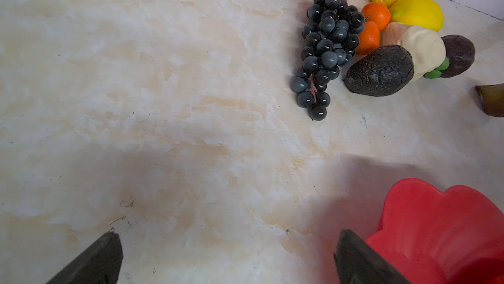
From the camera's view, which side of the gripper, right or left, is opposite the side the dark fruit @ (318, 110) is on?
left
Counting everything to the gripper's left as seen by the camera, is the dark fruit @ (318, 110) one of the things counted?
no
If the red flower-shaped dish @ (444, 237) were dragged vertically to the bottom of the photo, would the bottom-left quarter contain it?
no
